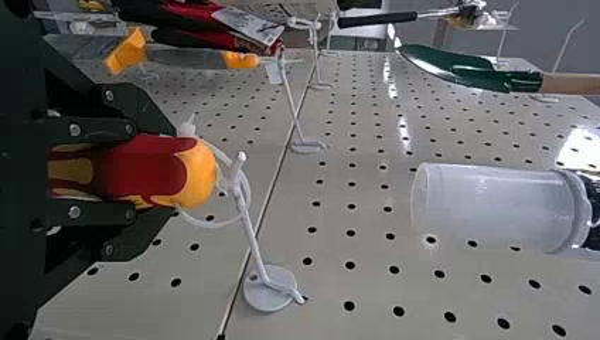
distance camera to the surface at (177,85) - 467 mm.
range to the surface at (98,46) - 300 mm.
nearest to cam (the surface at (164,111)|the surface at (545,255)) - The surface at (545,255).
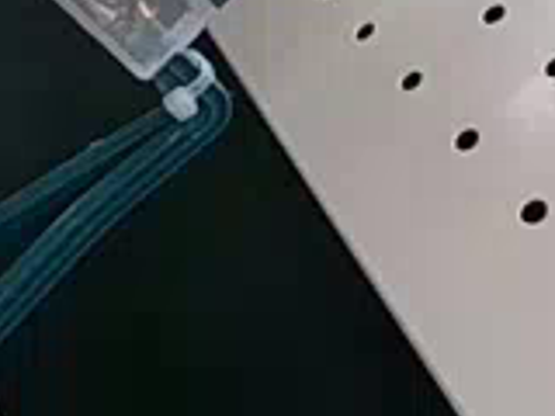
distance camera to the surface at (36,105) - 350 mm.
range to the surface at (528,386) - 153 mm.
nearest to cam (the surface at (365,119)|the surface at (463,365)) - The surface at (463,365).
